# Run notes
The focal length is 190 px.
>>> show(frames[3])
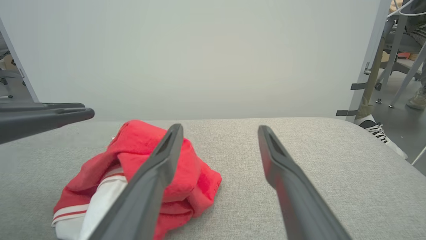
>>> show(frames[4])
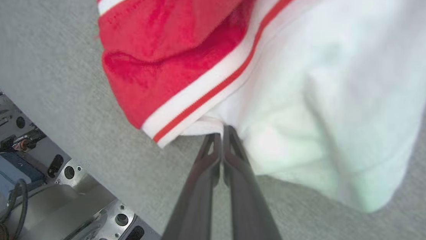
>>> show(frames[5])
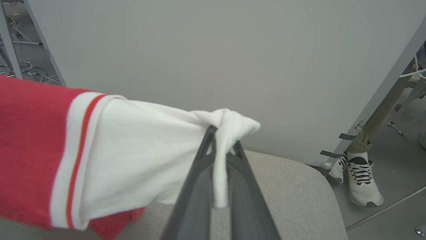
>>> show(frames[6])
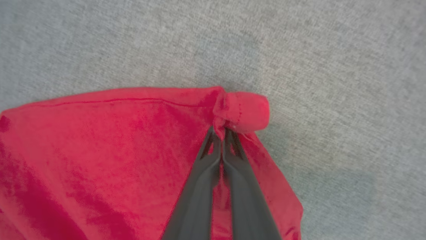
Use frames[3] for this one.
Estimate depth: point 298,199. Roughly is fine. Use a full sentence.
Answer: Point 298,199 appears at a camera distance of 0.07 m.
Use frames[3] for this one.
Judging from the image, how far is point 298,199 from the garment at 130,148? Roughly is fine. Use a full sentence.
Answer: Point 298,199 and the garment at 130,148 sit about 0.17 m from each other.
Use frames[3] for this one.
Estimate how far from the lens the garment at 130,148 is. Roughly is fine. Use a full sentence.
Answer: The camera is separated from the garment at 130,148 by 0.19 m.
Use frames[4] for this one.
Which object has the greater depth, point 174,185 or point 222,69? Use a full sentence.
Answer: Of point 174,185 and point 222,69, the one sitting further away is point 174,185.
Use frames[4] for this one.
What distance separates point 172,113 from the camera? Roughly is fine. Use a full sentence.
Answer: In camera coordinates, point 172,113 has a depth of 0.10 m.
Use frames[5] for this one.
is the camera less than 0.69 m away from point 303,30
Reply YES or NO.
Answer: YES.
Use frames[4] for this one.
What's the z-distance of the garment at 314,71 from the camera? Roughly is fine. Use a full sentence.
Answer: From where the picture was taken, the garment at 314,71 is about 0.08 m away.
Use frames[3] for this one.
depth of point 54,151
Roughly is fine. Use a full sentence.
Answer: The depth at point 54,151 is 0.36 m.
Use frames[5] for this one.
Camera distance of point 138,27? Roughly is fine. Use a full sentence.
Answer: The estimated depth of point 138,27 from the camera is 0.58 m.
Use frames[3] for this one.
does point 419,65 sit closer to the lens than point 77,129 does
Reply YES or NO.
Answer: NO.
